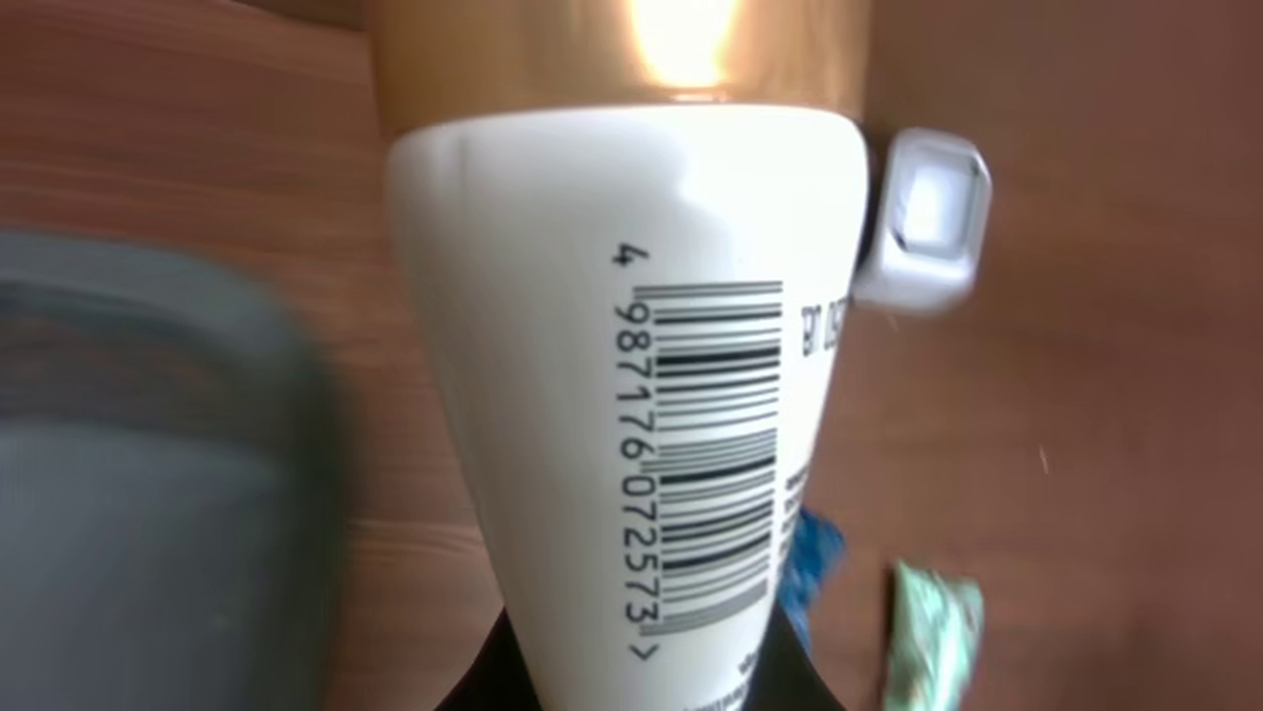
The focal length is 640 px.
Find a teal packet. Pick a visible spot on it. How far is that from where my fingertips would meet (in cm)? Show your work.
Where the fingertips would meet: pixel (627, 584), depth ≈ 9.5 cm
Teal packet: pixel (936, 631), depth ≈ 47.6 cm
Forward = object depth − fingertip depth = 47.6 − 9.5 = 38.1 cm
Right of the fingertips ≈ 22.8 cm
Down from the fingertips ≈ 17.1 cm
Distance = √(forward² + right² + down²) = √(38.1² + 22.8² + 17.1²) = 47.6 cm
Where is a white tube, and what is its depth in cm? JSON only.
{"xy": [628, 237], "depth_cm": 5.3}
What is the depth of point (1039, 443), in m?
0.59
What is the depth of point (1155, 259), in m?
0.68
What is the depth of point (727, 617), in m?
0.06
